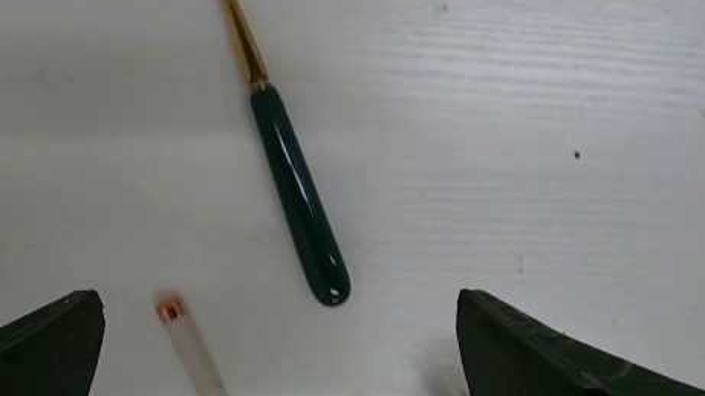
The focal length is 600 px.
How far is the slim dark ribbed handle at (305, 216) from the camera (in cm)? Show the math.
Real span ≈ 8.2 cm
Edges: (260, 90), (338, 305)
Apparent span = √((338 − 260)² + (305 − 90)²) = 229 px
Depth = focal length × real span / apparent span = 600 × 8.2 / 229 = 21.5 cm
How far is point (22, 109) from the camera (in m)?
0.212
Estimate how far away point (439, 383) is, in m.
0.240
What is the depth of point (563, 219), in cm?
22.3
